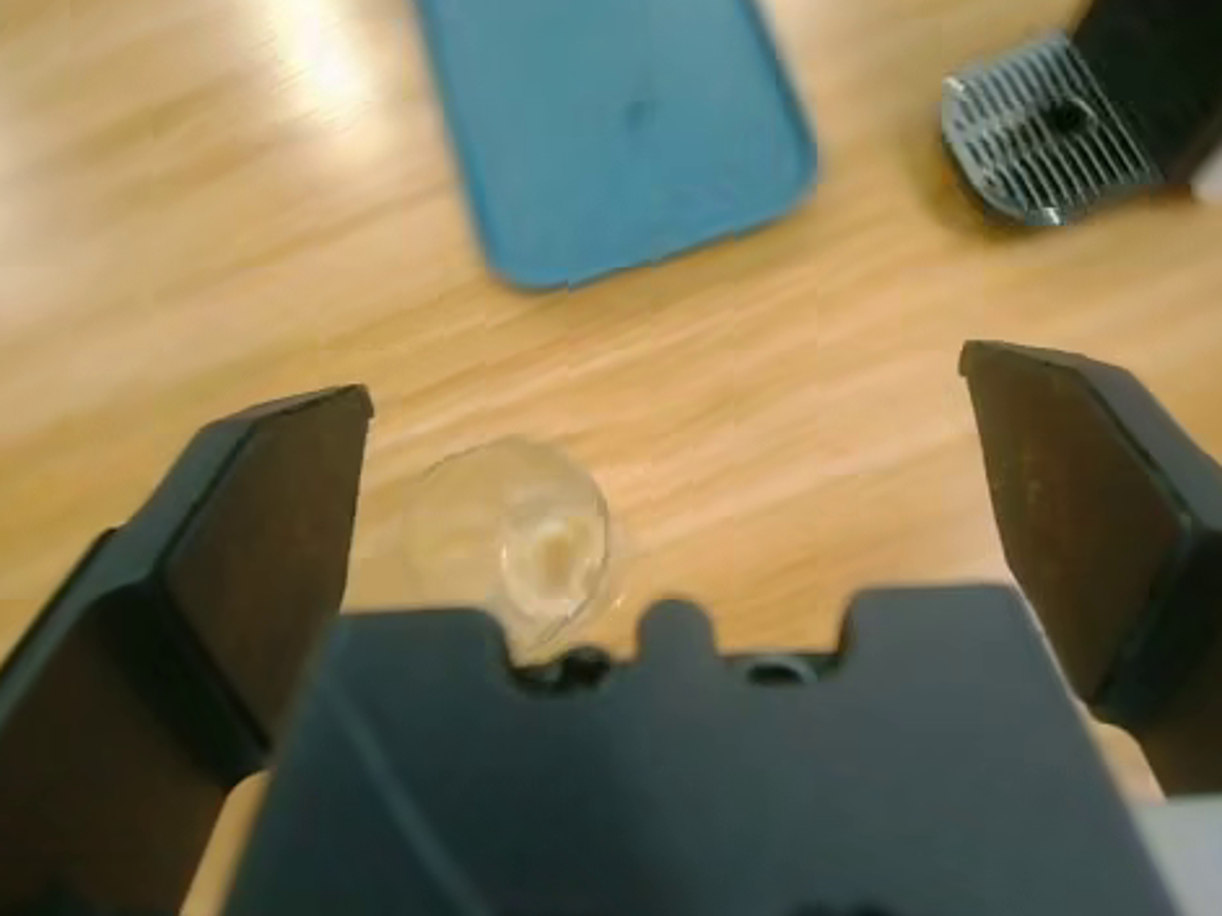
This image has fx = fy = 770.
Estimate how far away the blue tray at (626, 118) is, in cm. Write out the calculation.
Real size ≈ 16.8 cm
Edges: (446, 119), (758, 12)
Size in pixels = √((758 − 446)² + (119 − 12)²) = 330 px
Distance = focal length × real size ÷ size in pixels = 770 × 16.8 ÷ 330 = 39.2 cm
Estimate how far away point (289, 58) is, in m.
0.421
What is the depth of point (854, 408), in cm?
34.5
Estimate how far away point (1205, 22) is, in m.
0.276
